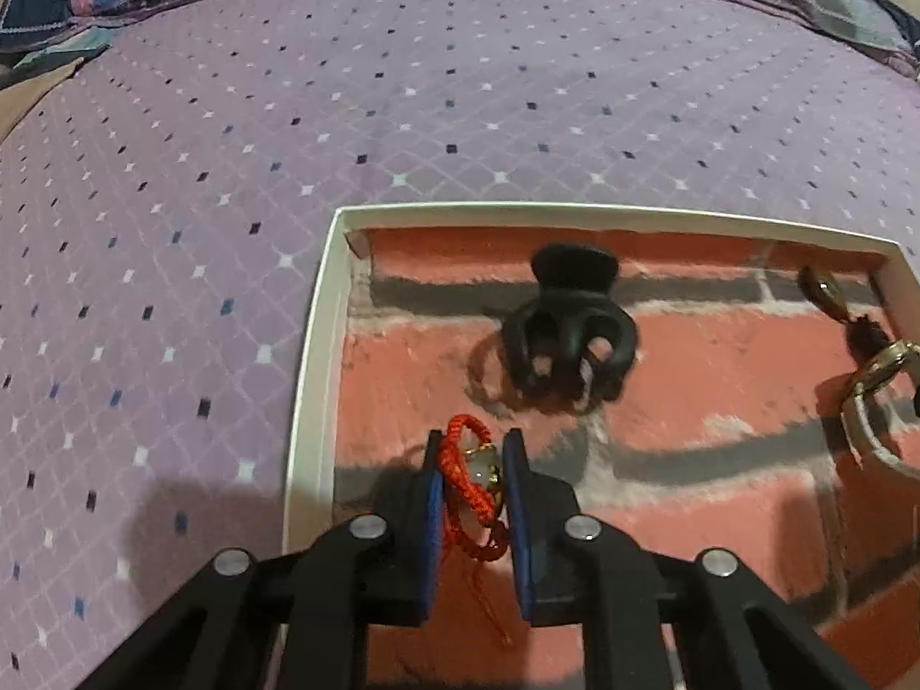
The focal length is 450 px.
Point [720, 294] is 0.0 cm above the bed.
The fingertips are 2.8 cm off the bed.
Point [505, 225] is 2.3 cm above the bed.
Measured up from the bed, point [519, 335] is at 2.6 cm.
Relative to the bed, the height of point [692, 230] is 2.3 cm.
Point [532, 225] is 2.3 cm above the bed.
